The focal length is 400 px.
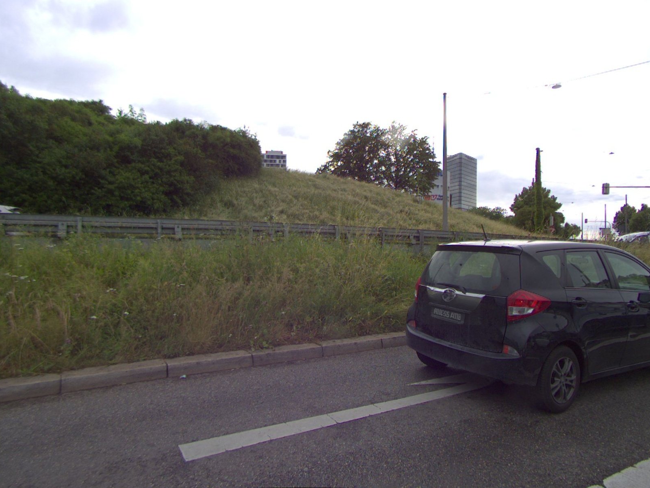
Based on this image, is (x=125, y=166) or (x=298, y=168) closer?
(x=125, y=166)

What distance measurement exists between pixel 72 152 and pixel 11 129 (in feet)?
8.68

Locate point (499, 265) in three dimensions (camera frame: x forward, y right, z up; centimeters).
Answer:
(398, 169, -20)

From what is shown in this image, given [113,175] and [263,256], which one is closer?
[263,256]

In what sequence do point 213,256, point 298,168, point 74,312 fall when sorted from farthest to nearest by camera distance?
point 298,168
point 213,256
point 74,312

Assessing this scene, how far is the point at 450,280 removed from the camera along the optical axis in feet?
14.0

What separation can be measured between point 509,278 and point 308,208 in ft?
82.7

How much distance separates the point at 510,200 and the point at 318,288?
7673cm

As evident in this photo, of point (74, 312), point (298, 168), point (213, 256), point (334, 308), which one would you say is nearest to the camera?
point (74, 312)

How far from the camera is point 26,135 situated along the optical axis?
1912 cm

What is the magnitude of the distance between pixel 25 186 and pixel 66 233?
16.4 meters

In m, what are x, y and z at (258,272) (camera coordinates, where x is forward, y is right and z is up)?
(7.00, -1.17, -0.48)

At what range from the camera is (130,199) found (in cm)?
2093

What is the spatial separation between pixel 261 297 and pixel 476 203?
78.7 m

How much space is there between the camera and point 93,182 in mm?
20380

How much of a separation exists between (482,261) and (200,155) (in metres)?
23.7

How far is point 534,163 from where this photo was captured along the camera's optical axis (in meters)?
47.8

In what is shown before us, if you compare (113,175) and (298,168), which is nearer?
(113,175)

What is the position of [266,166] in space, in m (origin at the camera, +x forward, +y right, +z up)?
(38.45, -5.66, 7.19)

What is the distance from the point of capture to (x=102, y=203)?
67.7 feet

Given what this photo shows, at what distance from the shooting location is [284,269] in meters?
6.79

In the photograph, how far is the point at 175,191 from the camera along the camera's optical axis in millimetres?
23995

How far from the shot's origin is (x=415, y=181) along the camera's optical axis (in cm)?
4460
